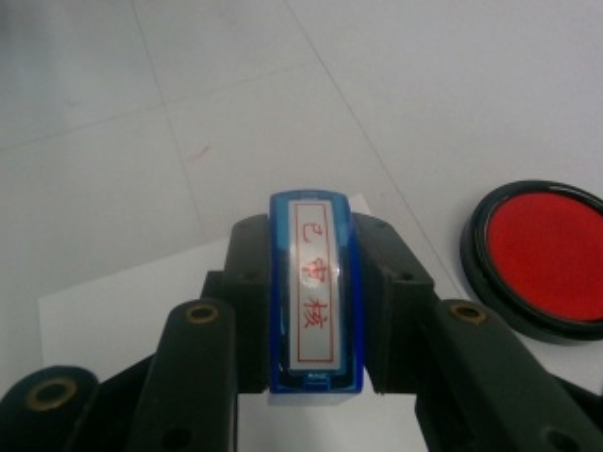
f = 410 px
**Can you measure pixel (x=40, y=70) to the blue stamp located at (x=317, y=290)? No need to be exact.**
0.23 metres

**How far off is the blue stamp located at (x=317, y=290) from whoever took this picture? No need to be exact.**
0.08 metres

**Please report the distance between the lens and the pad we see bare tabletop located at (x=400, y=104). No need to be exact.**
0.22 metres

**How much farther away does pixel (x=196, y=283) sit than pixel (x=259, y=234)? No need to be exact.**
0.08 metres

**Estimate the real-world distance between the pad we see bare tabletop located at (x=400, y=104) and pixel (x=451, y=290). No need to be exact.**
0.10 metres

